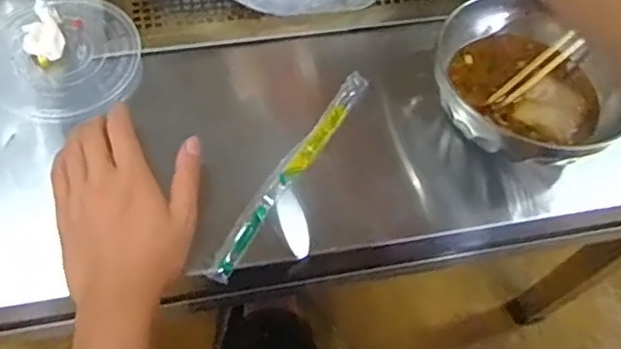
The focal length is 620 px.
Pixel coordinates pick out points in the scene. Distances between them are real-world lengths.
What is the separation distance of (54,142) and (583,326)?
2.851ft

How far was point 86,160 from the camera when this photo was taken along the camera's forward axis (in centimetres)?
47.0

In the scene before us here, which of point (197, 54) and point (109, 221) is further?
point (197, 54)

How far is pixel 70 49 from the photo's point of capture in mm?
569

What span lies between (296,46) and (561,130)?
317 mm

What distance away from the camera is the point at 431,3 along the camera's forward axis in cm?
69.9

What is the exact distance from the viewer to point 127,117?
19.15 inches

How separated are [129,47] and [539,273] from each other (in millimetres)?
795

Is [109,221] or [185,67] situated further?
[185,67]

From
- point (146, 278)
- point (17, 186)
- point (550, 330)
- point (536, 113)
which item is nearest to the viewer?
point (146, 278)

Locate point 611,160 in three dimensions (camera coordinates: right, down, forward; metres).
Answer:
(0.394, -0.021, 0.877)

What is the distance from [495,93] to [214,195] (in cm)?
27.0

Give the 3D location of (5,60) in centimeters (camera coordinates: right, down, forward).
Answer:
(-29.1, -10.9, 56.2)

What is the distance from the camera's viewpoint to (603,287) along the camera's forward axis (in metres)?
1.077

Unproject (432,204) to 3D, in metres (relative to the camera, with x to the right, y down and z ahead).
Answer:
(0.117, 0.027, 0.631)

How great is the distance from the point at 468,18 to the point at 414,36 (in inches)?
6.65

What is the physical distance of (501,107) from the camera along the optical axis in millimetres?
565

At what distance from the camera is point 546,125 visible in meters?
0.564

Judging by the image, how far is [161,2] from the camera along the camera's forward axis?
655 millimetres

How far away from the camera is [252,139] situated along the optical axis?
0.622 meters

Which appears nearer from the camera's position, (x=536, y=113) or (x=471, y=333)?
(x=536, y=113)

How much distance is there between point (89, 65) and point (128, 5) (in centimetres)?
10.1

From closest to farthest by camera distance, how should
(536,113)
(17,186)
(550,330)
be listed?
(17,186), (536,113), (550,330)
